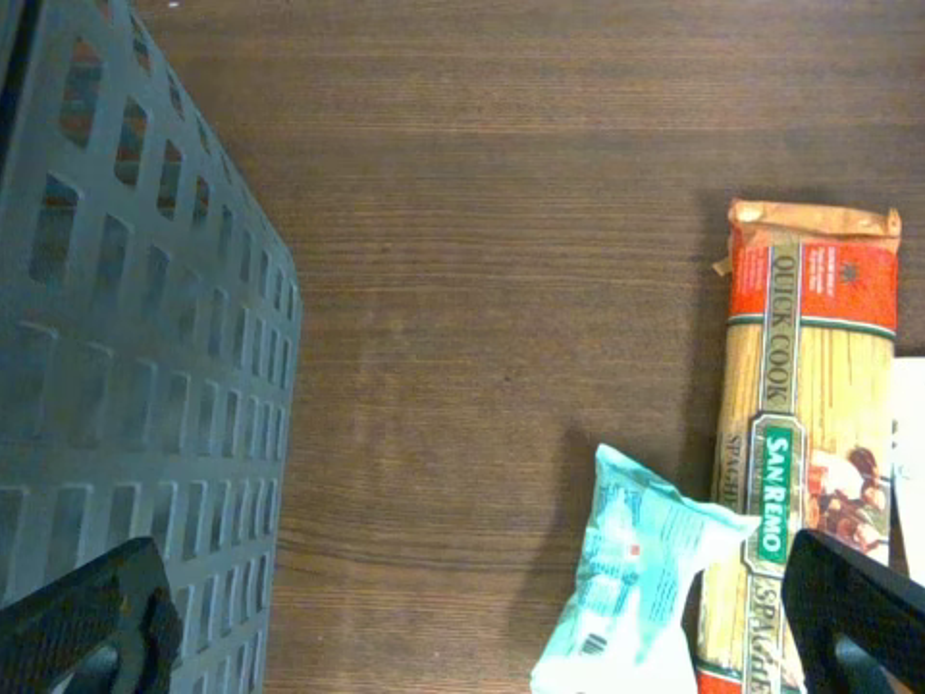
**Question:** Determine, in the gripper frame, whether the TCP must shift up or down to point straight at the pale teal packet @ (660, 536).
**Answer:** Down.

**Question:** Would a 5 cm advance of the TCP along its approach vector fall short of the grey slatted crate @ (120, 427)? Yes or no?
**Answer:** Yes.

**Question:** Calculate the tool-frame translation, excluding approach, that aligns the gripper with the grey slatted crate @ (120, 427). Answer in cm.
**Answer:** Left 10.4 cm, down 2.8 cm.

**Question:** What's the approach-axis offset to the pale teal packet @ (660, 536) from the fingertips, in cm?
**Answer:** Around 16.5 cm.

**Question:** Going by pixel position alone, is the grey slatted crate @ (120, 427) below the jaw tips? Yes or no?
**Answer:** No.

